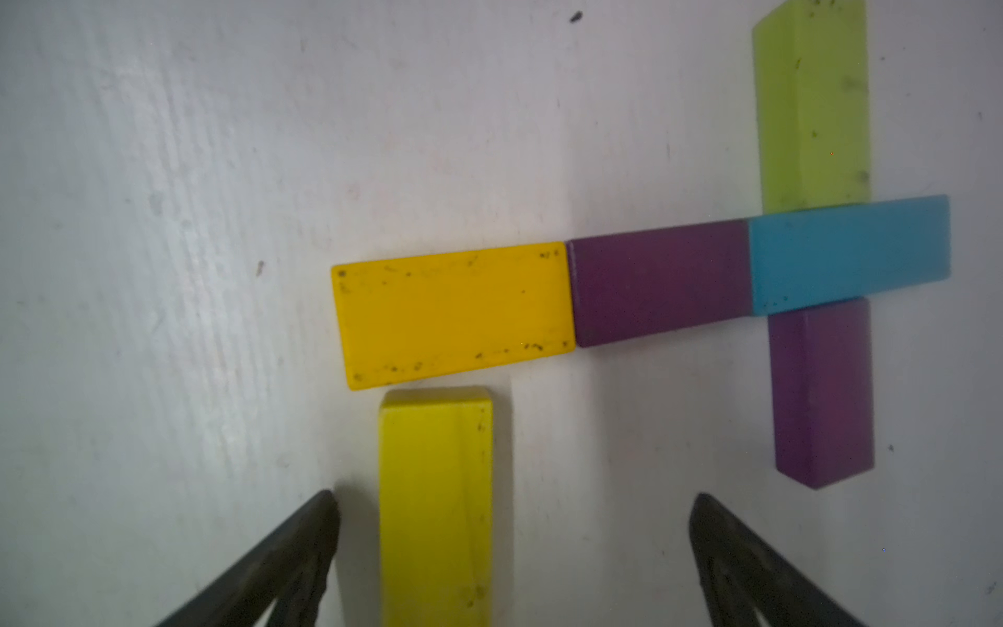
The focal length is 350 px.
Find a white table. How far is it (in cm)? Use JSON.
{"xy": [163, 216], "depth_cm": 8.3}
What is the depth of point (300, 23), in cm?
8.7
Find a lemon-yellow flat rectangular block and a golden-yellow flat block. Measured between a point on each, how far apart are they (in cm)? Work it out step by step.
Lemon-yellow flat rectangular block: pixel (436, 506), depth ≈ 9.0 cm
Golden-yellow flat block: pixel (452, 314), depth ≈ 8.8 cm
Difference across the image ≈ 4.6 cm
Depth difference = 9.0 - 8.8 = 0.2 cm
Distance = √(difference across the image² + depth difference²) = √(4.6² + 0.2²) = 4.6 cm
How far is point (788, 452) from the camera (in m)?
0.125
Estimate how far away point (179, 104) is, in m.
0.082
